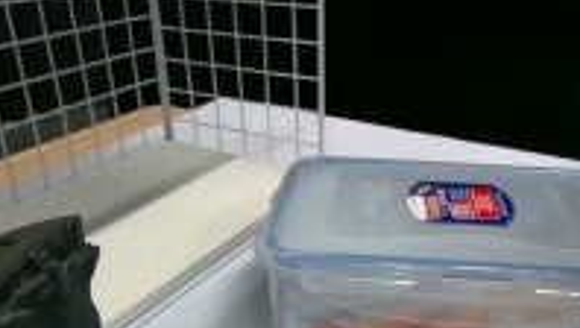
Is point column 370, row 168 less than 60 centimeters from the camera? yes
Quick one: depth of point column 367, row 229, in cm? 30.0 centimeters
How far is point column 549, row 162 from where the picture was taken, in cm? 55.7 centimeters
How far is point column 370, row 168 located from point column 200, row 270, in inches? 4.8 inches
